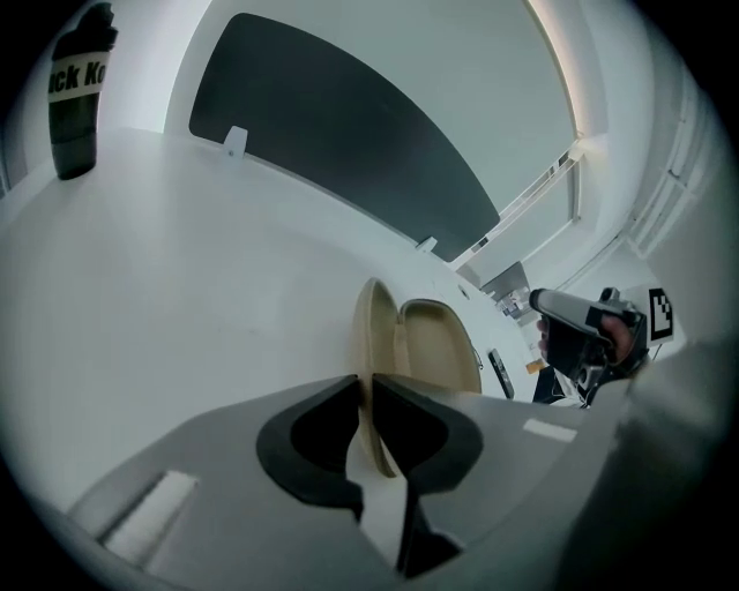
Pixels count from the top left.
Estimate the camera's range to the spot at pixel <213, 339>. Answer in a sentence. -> The spot at pixel <213, 339> has a depth from the camera of 0.103 m.
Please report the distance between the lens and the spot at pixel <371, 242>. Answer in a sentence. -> The distance from the camera to the spot at pixel <371, 242> is 0.343 m.
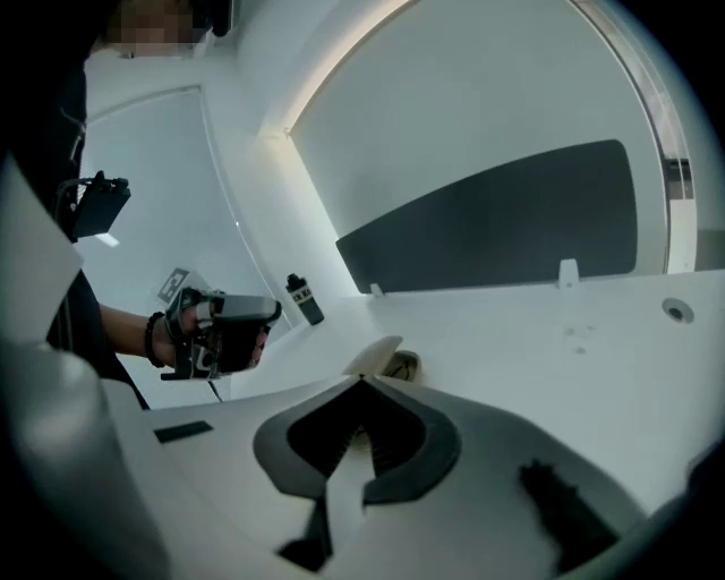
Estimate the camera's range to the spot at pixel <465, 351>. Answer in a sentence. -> The spot at pixel <465, 351> has a depth from the camera of 0.246 m.
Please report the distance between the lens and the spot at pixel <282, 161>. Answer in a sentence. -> The distance from the camera to the spot at pixel <282, 161> is 0.722 m.
